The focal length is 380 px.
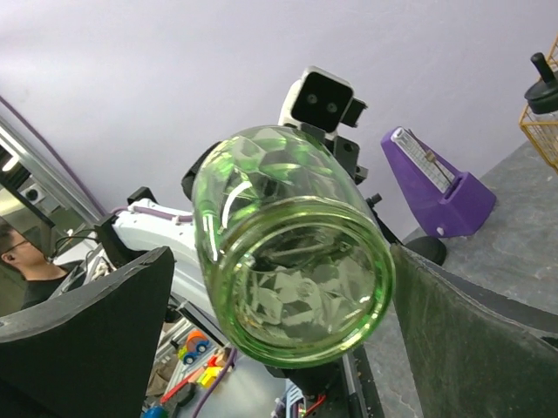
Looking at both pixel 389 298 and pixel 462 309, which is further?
pixel 389 298

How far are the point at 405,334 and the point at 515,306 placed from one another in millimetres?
49

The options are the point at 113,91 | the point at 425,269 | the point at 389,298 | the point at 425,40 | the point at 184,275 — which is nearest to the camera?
the point at 425,269

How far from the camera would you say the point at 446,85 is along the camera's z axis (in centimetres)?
73.7

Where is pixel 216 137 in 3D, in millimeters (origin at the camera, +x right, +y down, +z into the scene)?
(-129, -149, 782)

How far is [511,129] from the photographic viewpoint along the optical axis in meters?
0.750

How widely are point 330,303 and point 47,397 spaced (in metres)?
0.089

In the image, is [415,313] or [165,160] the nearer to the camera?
[415,313]

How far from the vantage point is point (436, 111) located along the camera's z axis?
2.462ft

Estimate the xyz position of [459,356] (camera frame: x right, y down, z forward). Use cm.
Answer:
(4.2, 3.5, 8.7)

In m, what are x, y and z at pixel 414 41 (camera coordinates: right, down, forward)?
(0.262, -0.324, 0.721)

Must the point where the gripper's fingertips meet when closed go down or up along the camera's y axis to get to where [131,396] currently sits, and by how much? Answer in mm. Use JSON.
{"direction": "down", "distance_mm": 36}

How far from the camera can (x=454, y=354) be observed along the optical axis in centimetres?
9.0

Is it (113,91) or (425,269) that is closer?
(425,269)

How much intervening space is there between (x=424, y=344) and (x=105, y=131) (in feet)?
2.689

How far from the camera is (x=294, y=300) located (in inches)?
5.24

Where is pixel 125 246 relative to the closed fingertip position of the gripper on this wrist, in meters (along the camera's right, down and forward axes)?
(-0.216, 0.035, 0.384)

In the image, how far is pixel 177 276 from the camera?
0.553 meters

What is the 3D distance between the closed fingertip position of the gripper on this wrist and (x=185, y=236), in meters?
0.321

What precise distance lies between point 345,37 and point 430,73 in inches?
7.10

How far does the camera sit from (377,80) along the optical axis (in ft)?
2.432

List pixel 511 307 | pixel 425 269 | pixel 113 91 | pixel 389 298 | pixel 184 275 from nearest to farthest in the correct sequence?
pixel 511 307
pixel 425 269
pixel 389 298
pixel 184 275
pixel 113 91

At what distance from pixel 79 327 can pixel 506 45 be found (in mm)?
863

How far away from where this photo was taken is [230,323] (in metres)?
0.129

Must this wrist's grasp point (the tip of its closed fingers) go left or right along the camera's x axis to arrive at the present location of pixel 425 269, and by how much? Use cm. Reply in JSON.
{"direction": "right", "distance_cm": 4.3}

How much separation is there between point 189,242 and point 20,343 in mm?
385

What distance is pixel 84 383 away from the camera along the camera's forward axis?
83 millimetres
